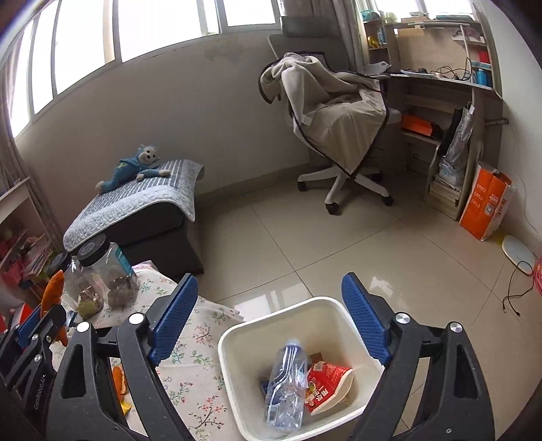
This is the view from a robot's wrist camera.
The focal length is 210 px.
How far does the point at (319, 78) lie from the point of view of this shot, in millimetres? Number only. 740
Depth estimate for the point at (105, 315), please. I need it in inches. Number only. 13.7
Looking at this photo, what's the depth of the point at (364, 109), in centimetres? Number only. 68.8
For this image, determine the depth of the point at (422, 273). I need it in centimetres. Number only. 60.9
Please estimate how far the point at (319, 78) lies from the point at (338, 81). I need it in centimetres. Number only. 9.5
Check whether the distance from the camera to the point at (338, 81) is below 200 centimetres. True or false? true
